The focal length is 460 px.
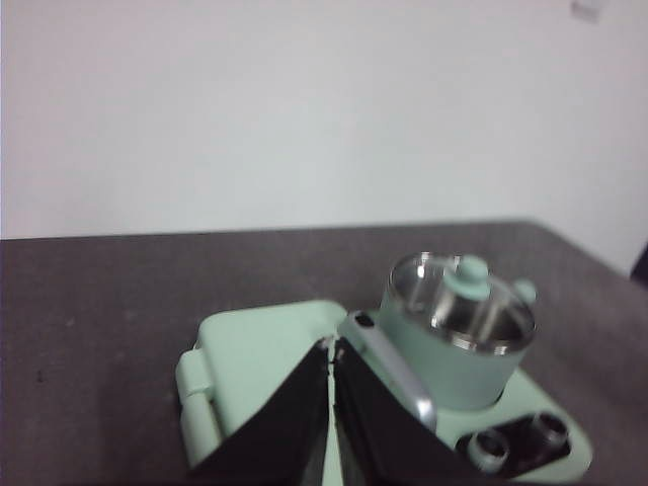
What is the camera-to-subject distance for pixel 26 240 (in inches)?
25.68

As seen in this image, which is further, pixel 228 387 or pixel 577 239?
pixel 577 239

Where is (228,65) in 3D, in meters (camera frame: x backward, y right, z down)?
(-0.660, -0.148, -0.255)

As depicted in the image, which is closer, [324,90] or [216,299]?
[216,299]

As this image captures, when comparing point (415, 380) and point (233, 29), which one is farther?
point (233, 29)

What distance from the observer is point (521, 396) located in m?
0.500

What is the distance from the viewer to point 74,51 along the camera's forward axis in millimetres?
572

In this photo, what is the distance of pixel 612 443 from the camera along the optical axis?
0.546 metres

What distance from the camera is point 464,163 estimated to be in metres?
0.964

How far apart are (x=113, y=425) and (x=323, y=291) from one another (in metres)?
0.339

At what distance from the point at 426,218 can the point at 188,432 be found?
0.730m

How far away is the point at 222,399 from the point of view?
0.388 meters

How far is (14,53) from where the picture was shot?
1.793 ft

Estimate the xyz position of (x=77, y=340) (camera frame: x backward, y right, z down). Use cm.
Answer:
(-51.4, -28.3, 10.8)

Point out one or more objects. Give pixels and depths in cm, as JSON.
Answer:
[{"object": "steamer", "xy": [456, 354], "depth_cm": 42.8}, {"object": "flat griddle cover", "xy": [258, 349], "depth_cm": 43.9}]

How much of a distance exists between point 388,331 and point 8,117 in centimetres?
53.7

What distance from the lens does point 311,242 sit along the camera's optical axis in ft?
2.685

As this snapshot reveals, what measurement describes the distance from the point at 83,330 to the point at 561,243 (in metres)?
0.957
